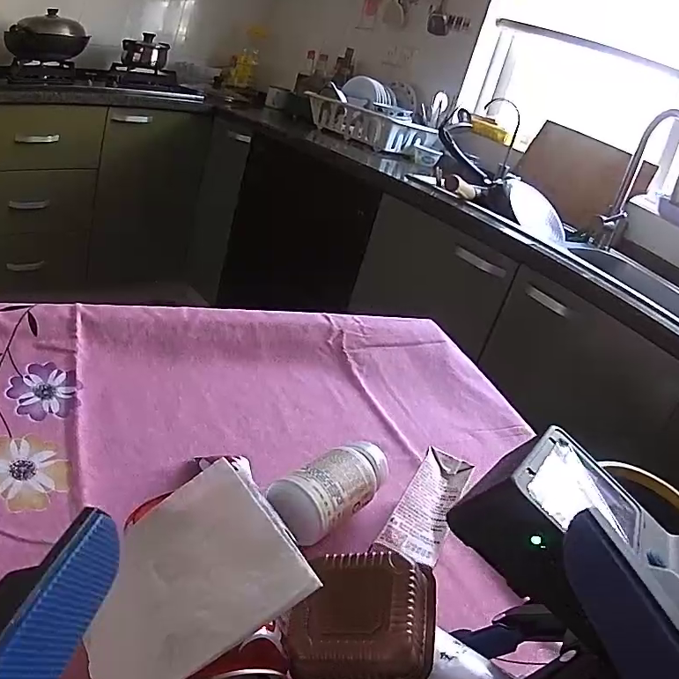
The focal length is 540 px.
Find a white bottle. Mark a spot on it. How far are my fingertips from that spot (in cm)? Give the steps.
Where the fingertips would meet: at (338, 505), depth ≈ 13.1 cm
White bottle: at (317, 496), depth ≈ 32.6 cm
Forward = object depth − fingertip depth = 32.6 − 13.1 = 19.5 cm
Right of the fingertips ≈ -1.3 cm
Down from the fingertips ≈ 4.6 cm
Distance = √(forward² + right² + down²) = √(19.5² + (-1.3)² + 4.6²) = 20.1 cm
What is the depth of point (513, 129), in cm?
157.0
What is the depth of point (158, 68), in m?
1.770
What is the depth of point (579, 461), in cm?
20.6
